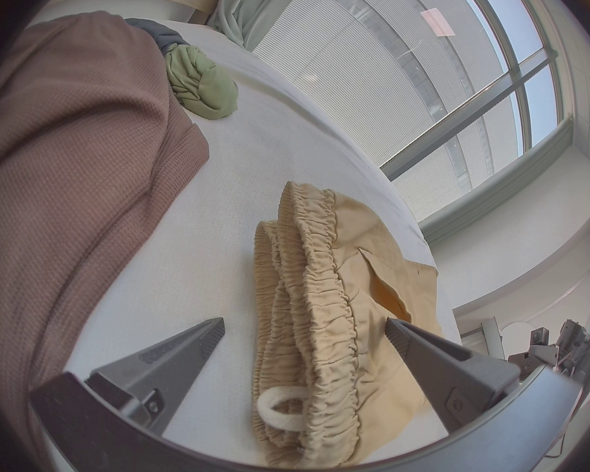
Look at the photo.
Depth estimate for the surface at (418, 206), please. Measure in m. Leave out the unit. 1.425
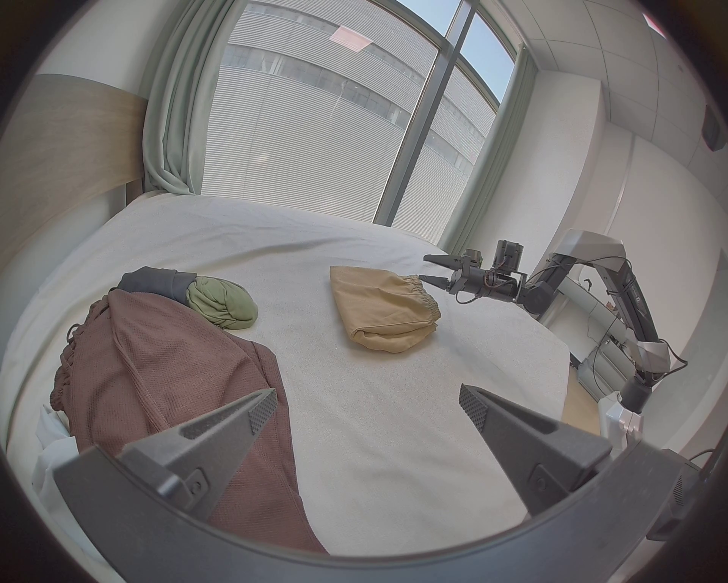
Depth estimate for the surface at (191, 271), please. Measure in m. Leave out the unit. 0.331
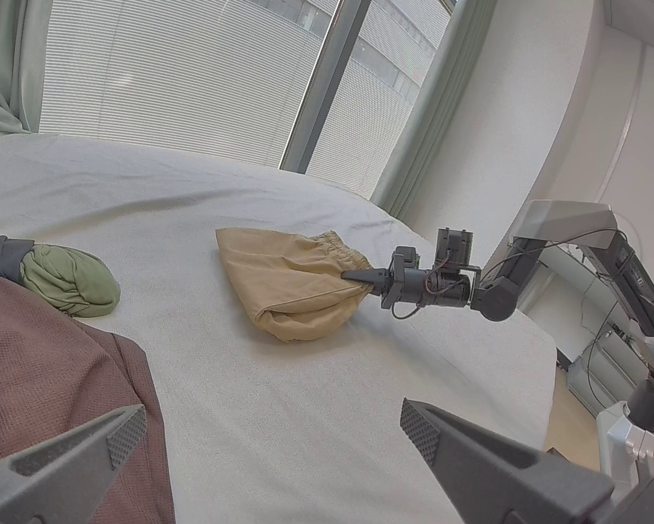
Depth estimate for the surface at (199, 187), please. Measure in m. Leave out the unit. 0.699
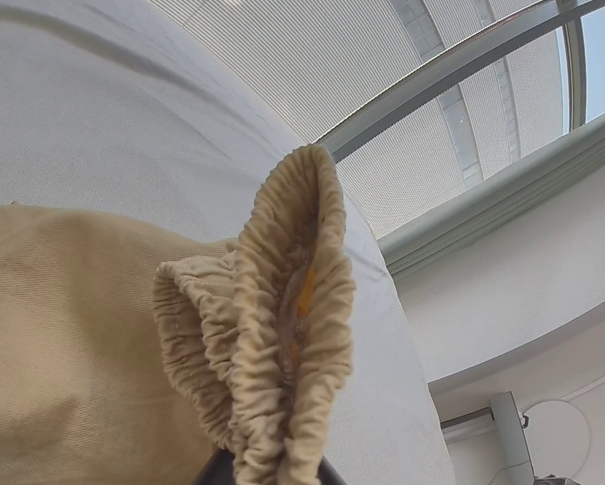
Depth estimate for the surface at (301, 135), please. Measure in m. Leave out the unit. 1.329
